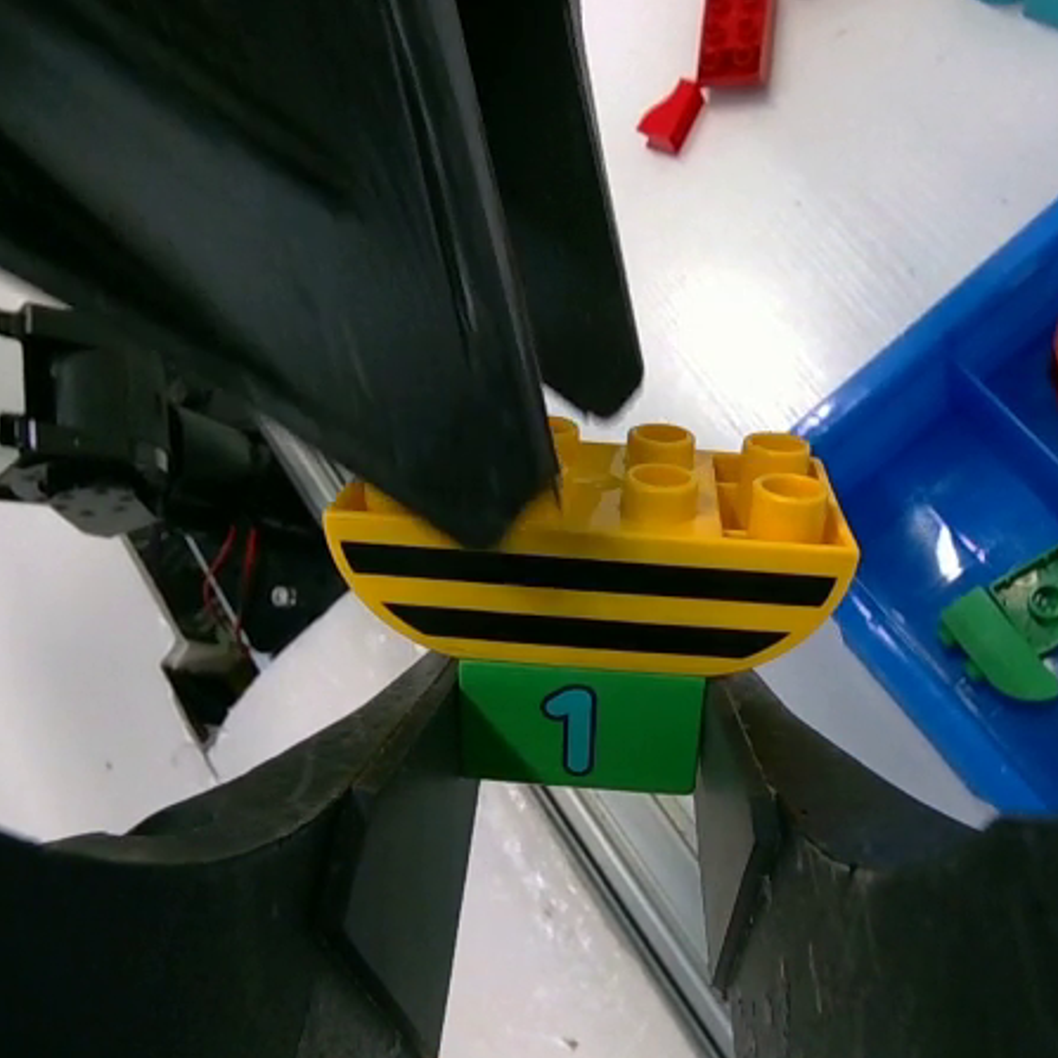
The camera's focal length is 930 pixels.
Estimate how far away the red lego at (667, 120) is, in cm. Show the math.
Actual size ≈ 3.6 cm
Endpoints: (652, 148), (691, 80)
Size in pixels = √((691 - 652)² + (148 - 80)²) = 78 px
Depth = focal length × actual size / size in pixels = 930 × 3.6 / 78 = 42.9 cm
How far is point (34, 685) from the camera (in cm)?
55.3
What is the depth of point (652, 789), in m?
0.130
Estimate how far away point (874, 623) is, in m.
0.308
